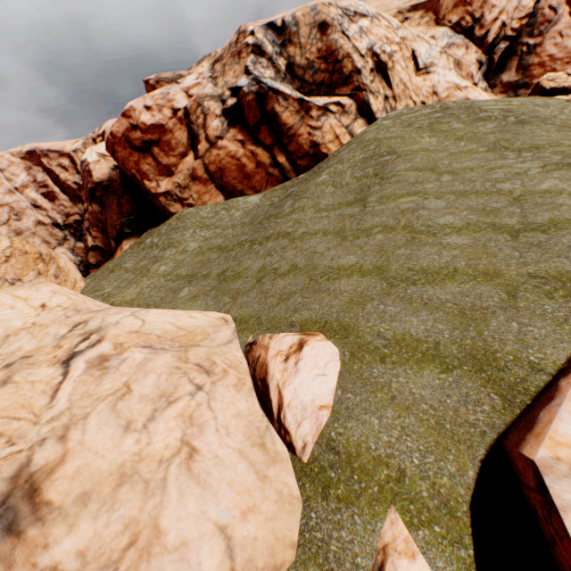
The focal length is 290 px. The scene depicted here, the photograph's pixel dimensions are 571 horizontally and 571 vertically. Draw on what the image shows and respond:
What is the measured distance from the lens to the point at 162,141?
27734 mm

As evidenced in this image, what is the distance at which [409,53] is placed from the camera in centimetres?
2953

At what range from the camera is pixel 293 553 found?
436 centimetres

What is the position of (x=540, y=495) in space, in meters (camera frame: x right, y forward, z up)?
(3.25, 3.64, -2.68)

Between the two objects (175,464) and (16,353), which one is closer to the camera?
(175,464)

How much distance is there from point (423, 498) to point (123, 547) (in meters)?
4.86

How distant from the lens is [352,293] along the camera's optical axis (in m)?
9.40

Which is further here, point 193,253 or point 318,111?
point 318,111

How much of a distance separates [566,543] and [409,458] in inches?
79.2

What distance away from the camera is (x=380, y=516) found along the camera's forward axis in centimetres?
439

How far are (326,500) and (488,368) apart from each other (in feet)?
13.5

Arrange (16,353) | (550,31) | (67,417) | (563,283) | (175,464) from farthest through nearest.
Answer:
1. (550,31)
2. (16,353)
3. (563,283)
4. (67,417)
5. (175,464)

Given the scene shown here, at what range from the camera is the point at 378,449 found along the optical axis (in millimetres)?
5203

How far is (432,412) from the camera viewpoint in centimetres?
552

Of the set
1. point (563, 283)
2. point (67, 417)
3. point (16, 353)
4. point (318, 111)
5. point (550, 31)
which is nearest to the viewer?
point (67, 417)

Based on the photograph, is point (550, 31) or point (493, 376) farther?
point (550, 31)

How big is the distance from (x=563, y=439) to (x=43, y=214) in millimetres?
62598

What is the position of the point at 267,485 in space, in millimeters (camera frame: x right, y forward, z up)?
(-329, 5129, -3598)

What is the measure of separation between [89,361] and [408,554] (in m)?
8.28

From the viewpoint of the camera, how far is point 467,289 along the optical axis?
307 inches

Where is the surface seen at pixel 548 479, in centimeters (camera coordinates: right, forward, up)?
(324, 352, -239)

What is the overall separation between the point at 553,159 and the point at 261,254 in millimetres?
14388

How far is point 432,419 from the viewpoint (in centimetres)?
541
